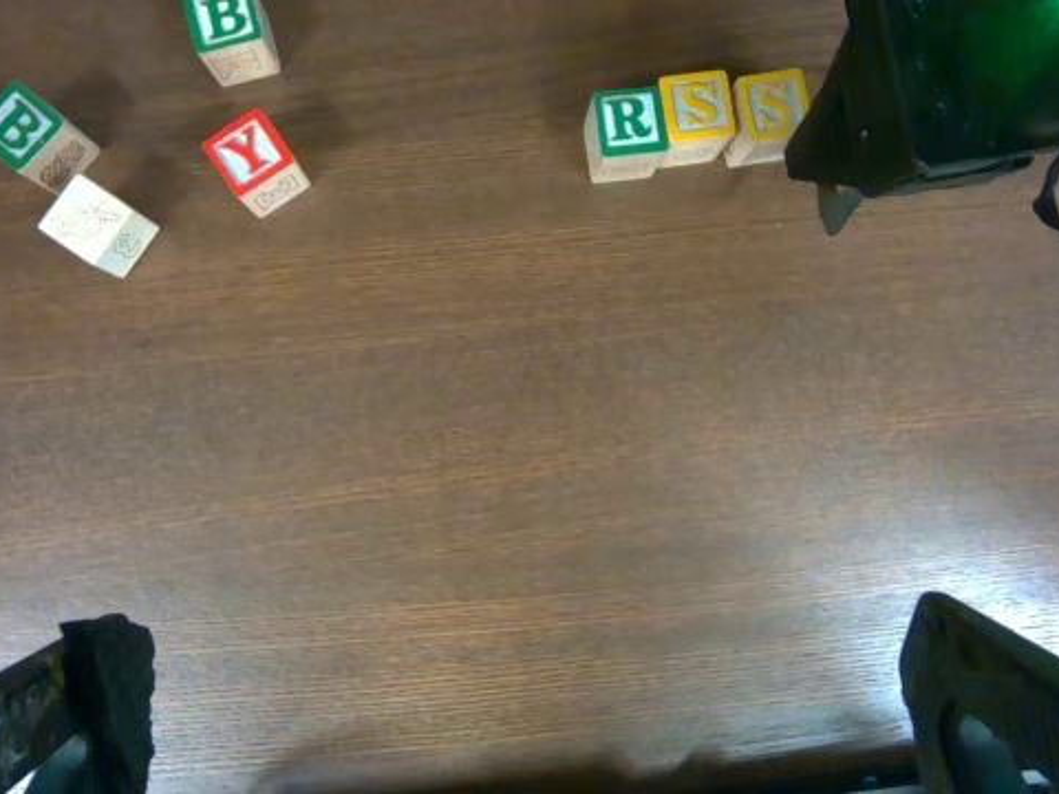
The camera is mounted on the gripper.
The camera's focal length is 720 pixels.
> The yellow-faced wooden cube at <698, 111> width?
2.9 cm
